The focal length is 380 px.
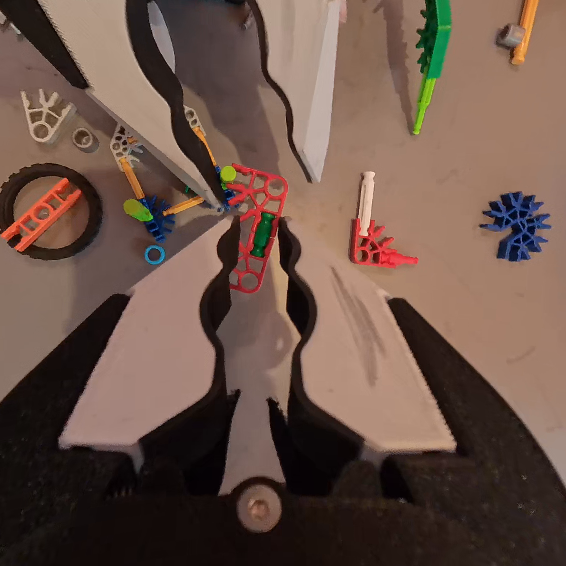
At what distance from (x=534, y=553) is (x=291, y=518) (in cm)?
3.2

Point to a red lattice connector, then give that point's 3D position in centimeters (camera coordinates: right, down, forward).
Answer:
(265,190), at (-0.7, -3.7, 14.7)

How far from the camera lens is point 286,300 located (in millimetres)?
201

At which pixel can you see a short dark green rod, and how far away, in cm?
(261, 235), 14.8 cm

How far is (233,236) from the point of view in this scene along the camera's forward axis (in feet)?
0.403

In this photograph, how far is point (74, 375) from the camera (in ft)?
0.240

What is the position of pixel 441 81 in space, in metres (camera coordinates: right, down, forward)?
(0.084, -0.109, 0.204)

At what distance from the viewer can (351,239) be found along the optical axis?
20.4 cm

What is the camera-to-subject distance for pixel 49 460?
60 mm

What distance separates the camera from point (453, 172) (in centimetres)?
21.1

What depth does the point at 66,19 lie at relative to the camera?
9.8cm

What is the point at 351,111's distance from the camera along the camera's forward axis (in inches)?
7.77

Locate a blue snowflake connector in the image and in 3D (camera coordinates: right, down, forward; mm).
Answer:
(517,227), at (127, -32, 216)

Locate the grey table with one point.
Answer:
(497, 375)

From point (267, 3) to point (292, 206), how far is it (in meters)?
0.105

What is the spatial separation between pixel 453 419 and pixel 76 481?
63 millimetres

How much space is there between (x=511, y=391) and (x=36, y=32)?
27.1 cm

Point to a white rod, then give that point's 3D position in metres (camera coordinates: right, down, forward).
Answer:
(367, 201), at (0.043, -0.043, 0.197)

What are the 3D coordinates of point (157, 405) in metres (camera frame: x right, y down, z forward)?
(-0.023, 0.022, 0.069)
